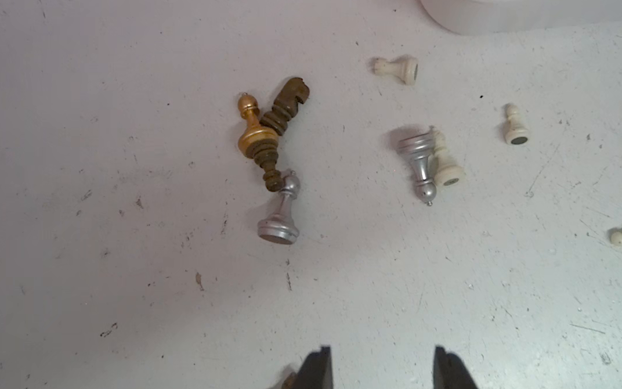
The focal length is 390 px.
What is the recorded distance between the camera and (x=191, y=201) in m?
0.27

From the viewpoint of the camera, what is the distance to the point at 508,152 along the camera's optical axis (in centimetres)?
23.8

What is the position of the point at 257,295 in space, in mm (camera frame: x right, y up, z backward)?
(-30, -58, -258)

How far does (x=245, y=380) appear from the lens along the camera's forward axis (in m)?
0.25

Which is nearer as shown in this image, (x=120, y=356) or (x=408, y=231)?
(x=408, y=231)

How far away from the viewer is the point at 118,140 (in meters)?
0.29

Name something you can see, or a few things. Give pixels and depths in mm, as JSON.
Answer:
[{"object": "white desk", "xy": [0, 115], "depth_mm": 303}]

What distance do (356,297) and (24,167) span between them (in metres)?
0.23

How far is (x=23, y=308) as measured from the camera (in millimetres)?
284

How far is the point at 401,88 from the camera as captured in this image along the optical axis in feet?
0.84

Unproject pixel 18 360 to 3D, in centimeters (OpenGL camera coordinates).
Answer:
(-17.2, -9.1, -28.1)

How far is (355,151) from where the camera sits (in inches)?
10.10

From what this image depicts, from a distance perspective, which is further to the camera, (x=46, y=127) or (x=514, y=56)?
(x=46, y=127)

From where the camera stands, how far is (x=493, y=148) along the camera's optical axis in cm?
24.0

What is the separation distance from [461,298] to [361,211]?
80 mm

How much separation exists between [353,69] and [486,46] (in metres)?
0.10

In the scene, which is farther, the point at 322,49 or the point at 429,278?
the point at 322,49

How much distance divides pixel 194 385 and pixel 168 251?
3.02 inches
